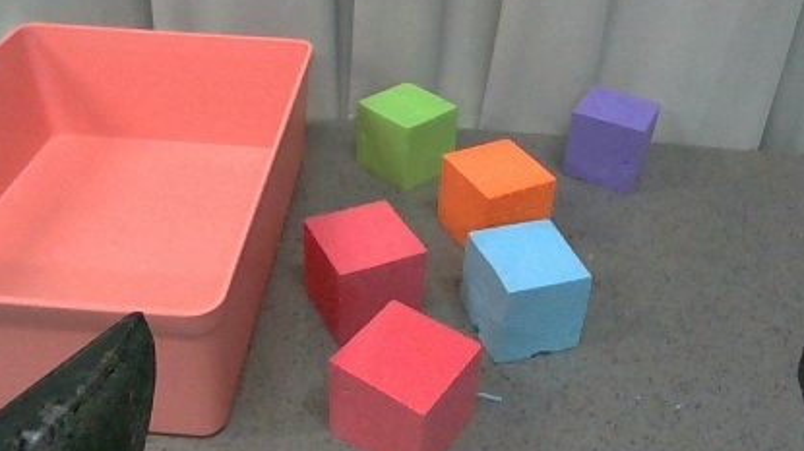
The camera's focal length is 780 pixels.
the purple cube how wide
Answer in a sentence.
The purple cube is approximately 65 mm in width.
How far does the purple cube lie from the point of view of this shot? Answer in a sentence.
The purple cube lies at roughly 629 mm from the camera.
